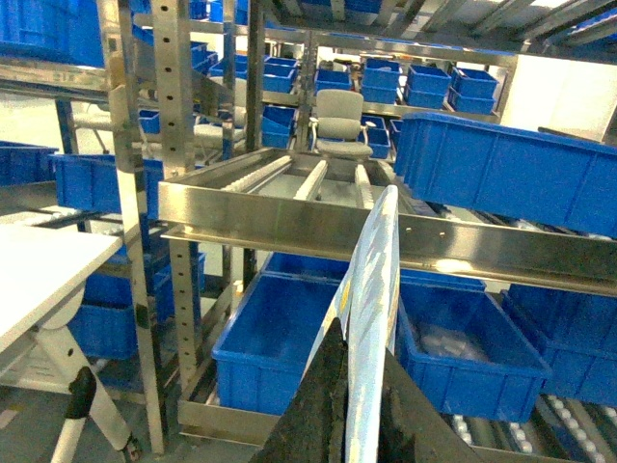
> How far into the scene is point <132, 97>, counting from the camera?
73.2 cm from the camera.
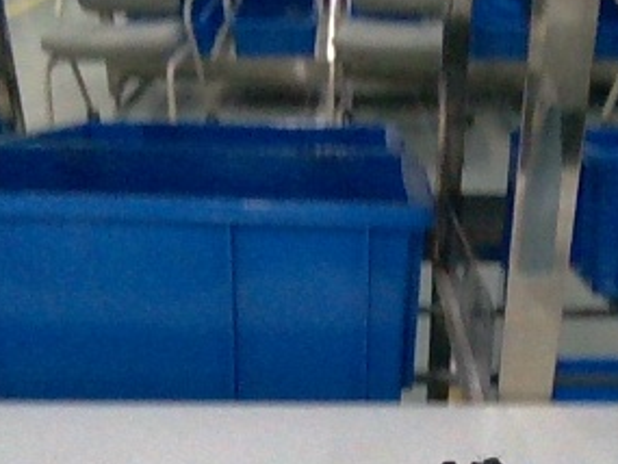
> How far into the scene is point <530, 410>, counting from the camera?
57.5 cm from the camera.
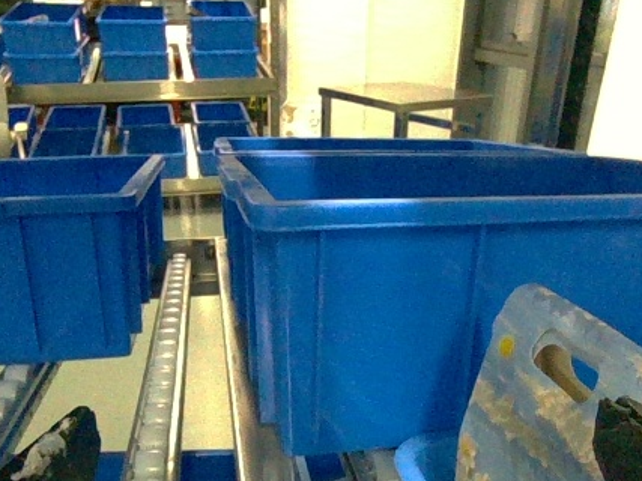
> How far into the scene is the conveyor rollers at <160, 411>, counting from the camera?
50.8 cm from the camera.
